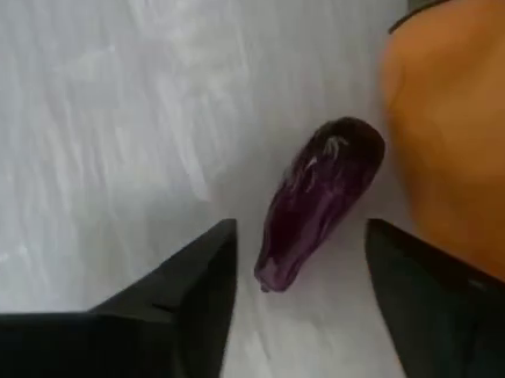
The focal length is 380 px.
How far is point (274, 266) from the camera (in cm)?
10.2
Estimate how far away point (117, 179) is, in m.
0.127
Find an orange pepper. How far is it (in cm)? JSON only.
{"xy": [490, 147], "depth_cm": 8.4}
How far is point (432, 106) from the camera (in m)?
0.089
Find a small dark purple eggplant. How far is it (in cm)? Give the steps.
Position in the image: (318, 200)
Endpoints: (254, 269), (370, 124)
Span in the image = √((370 - 254)² + (269 - 124)²) = 186 px
Actual span ≈ 5.1 cm
Distance from the camera = focal length · actual span / span in the image = 380 · 5.1 / 186 = 10.4 cm
